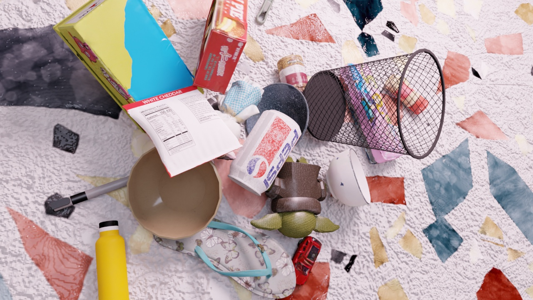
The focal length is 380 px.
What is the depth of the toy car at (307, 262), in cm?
70.4
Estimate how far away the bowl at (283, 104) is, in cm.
74.8
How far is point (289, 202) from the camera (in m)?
0.671
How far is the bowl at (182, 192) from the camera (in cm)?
62.2
